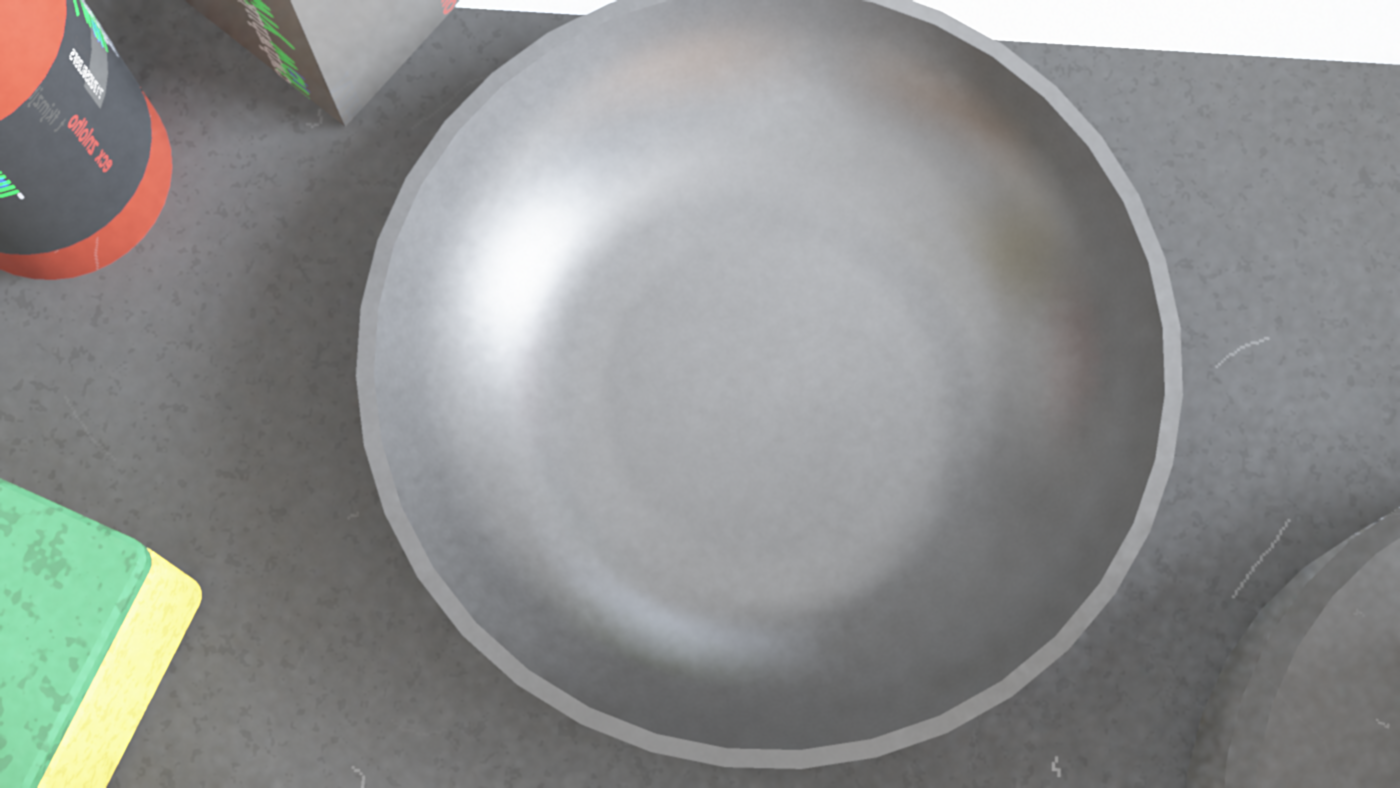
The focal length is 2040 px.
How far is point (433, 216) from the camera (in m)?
0.360
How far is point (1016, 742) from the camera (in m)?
0.362
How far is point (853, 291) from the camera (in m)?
0.378
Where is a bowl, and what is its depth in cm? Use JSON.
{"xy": [769, 375], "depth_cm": 37.4}
